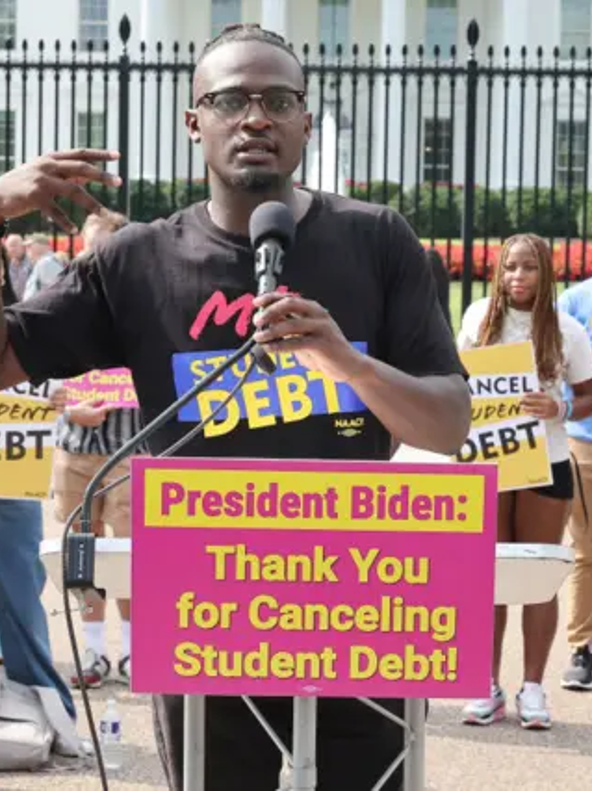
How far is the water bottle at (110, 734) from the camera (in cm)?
723.4
